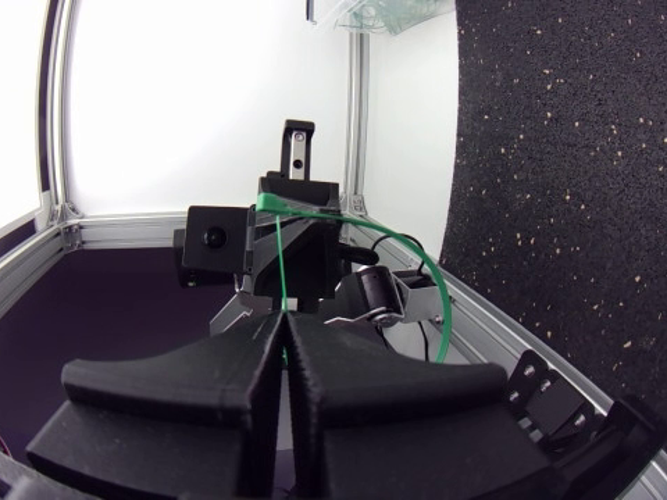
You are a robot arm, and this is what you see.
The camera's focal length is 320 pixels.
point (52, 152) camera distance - 49 cm
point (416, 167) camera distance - 56 cm
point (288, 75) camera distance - 67 cm
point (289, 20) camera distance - 62 cm
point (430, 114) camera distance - 49 cm
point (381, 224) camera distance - 70 cm
